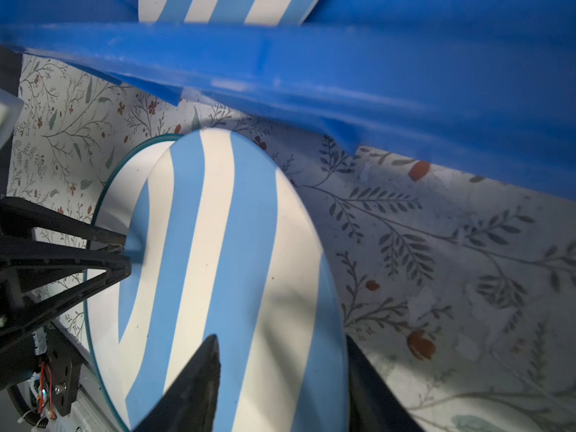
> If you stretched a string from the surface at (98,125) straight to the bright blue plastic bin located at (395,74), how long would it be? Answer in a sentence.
As the crow flies, the surface at (98,125) to the bright blue plastic bin located at (395,74) is 349 mm.
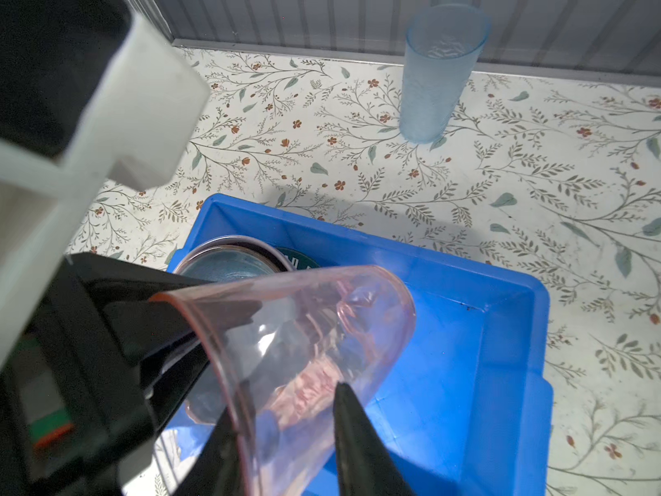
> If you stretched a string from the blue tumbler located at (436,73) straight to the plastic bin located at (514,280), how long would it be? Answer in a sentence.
As the crow flies, the blue tumbler located at (436,73) to the plastic bin located at (514,280) is 218 mm.
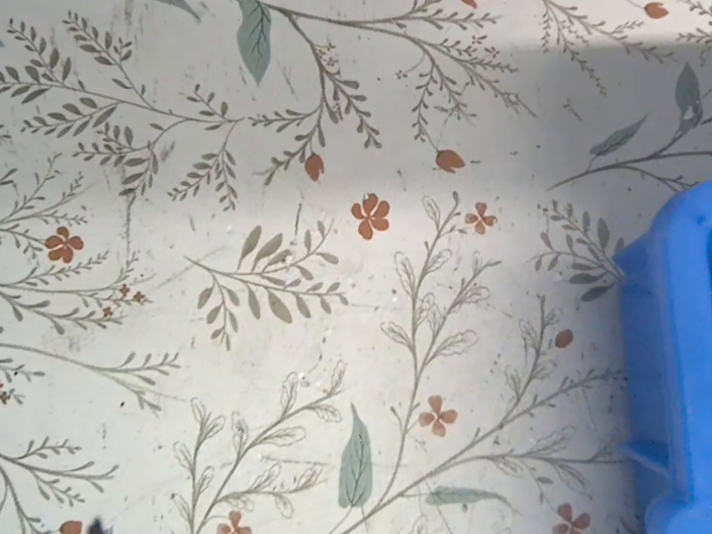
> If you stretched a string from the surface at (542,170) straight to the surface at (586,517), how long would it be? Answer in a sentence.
As the crow flies, the surface at (542,170) to the surface at (586,517) is 127 mm.
